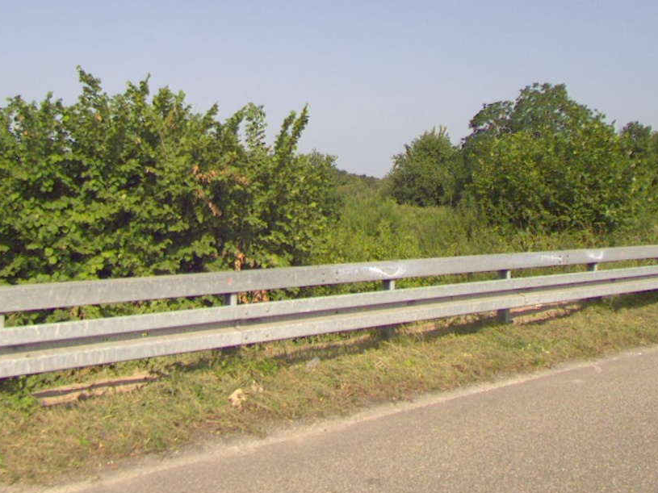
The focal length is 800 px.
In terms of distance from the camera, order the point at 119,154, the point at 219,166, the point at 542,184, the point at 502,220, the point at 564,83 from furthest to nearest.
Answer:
the point at 564,83
the point at 502,220
the point at 542,184
the point at 119,154
the point at 219,166

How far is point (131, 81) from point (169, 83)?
2.01 feet

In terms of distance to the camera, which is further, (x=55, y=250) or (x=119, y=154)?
(x=119, y=154)

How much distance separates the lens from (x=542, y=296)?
935 centimetres

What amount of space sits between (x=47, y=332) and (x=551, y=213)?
408 inches

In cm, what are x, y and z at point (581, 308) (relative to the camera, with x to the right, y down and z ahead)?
(302, 71, 1046)

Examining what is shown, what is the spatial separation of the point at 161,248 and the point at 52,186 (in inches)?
58.8

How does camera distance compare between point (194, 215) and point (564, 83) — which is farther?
point (564, 83)

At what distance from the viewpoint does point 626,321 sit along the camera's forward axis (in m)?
10.2

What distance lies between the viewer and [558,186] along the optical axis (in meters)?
16.0

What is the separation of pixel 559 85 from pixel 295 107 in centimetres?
7635

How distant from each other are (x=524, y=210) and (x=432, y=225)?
2.60 m

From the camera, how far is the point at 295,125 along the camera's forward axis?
395 inches

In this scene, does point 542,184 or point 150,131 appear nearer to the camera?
point 150,131

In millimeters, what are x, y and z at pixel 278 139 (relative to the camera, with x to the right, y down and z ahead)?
(-719, -1426, 11013)

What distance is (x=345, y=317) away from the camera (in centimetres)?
708

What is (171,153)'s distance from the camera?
9.40m

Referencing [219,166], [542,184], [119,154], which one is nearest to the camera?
[219,166]

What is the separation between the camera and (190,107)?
38.9ft

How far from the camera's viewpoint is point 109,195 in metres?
9.99

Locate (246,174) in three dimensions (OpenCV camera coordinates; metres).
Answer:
(-0.93, -0.77, 8.84)

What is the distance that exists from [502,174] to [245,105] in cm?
722

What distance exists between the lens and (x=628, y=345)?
910 centimetres
